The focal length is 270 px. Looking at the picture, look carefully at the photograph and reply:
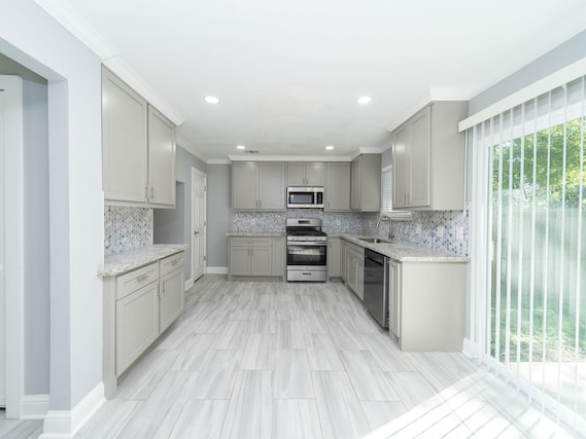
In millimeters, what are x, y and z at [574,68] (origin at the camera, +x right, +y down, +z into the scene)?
(1571, -849, 1593)

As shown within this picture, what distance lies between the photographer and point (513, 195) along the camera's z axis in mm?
2107

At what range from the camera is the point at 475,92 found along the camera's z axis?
2543 millimetres

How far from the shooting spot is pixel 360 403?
6.23ft

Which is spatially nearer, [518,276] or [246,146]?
[518,276]

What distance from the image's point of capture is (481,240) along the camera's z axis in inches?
96.0

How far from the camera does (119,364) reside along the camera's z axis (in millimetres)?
1914

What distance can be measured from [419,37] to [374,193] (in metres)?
3.23

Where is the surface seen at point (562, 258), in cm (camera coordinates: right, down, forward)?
(163, 24, 173)

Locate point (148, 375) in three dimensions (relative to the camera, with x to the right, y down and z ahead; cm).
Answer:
(-116, 126, 214)

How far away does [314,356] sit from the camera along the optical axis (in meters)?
2.53

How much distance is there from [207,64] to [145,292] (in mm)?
1911

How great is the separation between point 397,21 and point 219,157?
4442 mm

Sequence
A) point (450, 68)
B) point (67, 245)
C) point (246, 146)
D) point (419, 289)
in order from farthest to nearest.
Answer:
point (246, 146), point (419, 289), point (450, 68), point (67, 245)

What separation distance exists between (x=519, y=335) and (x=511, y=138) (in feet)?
4.78

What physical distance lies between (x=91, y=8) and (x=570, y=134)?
2.87 metres

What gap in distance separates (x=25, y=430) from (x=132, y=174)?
5.90 feet

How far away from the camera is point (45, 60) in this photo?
4.56 feet

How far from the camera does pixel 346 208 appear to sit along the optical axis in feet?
17.9

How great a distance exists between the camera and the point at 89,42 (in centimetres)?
170

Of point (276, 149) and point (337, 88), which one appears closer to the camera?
point (337, 88)

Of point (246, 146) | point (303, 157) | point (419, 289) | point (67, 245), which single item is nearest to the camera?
point (67, 245)
